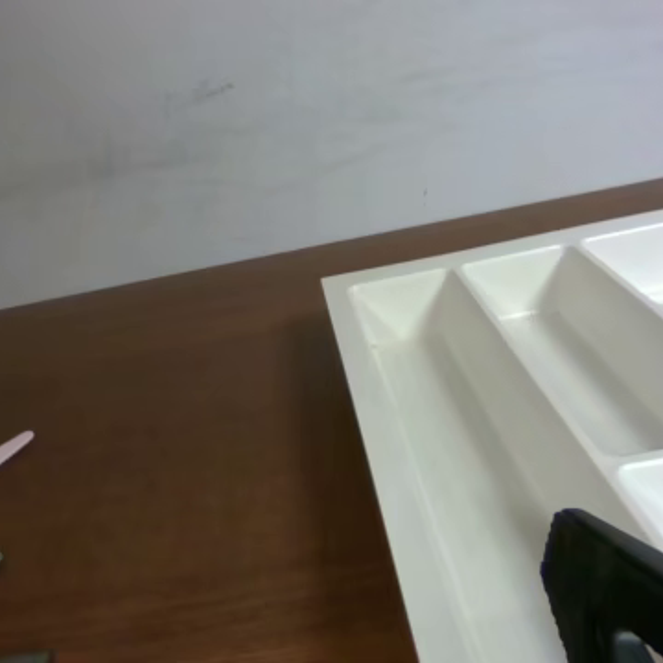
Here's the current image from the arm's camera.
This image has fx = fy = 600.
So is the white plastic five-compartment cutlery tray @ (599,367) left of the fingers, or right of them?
Right
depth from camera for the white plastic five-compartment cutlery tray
36.5 cm
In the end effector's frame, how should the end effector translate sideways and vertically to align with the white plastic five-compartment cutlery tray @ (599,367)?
Right 20.3 cm; down 10.7 cm
